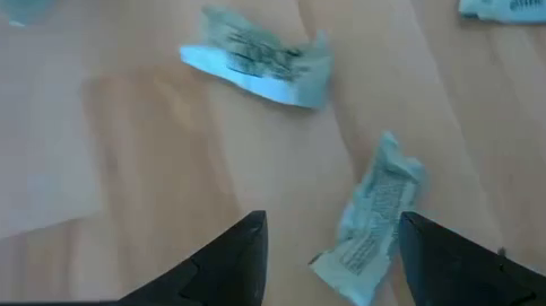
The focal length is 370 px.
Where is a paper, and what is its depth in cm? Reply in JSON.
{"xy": [282, 71], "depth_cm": 13.0}
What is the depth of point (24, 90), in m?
0.129
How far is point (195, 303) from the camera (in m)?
0.058
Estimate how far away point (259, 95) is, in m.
0.137
